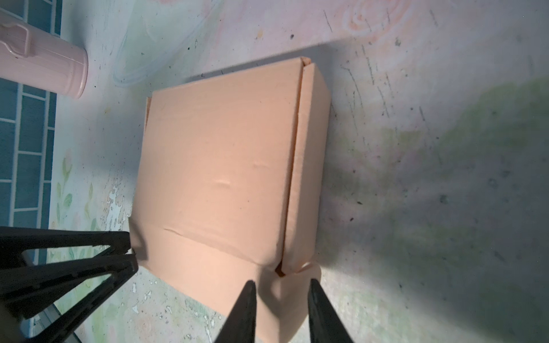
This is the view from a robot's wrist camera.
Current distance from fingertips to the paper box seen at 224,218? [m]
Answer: 0.046 meters.
